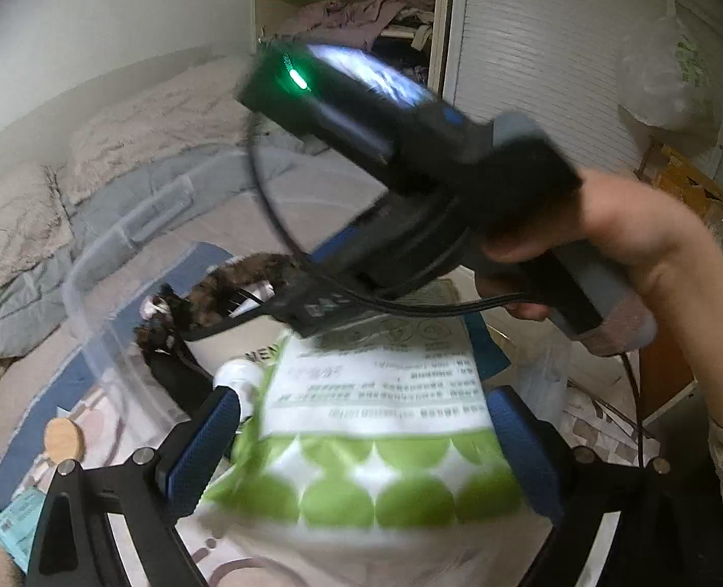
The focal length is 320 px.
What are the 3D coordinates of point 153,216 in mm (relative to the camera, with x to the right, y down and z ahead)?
(-217, -82, 269)

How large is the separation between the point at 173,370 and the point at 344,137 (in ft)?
0.777

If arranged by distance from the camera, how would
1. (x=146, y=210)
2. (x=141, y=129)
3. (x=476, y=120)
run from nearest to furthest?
(x=146, y=210)
(x=141, y=129)
(x=476, y=120)

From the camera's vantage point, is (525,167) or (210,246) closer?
(525,167)

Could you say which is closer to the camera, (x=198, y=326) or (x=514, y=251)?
(x=514, y=251)

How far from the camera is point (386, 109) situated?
0.078m

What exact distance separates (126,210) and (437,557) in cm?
68.8

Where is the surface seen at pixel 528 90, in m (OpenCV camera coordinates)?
(0.491, -0.601, 0.686)

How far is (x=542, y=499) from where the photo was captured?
0.062m

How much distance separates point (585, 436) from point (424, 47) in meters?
1.055

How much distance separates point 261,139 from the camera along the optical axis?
0.725 metres

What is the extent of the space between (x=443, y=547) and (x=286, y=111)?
148mm

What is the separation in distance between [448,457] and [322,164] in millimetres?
799

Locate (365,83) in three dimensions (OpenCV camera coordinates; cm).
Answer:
(0.1, -6.1, 7.6)

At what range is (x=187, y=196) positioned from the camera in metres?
0.294

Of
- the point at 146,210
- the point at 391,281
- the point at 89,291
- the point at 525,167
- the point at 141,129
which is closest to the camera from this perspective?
the point at 525,167

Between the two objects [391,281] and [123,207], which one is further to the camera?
[123,207]

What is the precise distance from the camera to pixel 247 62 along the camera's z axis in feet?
2.439

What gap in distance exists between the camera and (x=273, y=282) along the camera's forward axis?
34.3cm

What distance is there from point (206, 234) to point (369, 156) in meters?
0.568

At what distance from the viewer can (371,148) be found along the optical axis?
0.282 feet

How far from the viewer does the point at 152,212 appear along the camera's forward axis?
0.876ft

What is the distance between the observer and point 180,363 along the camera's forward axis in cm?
24.5
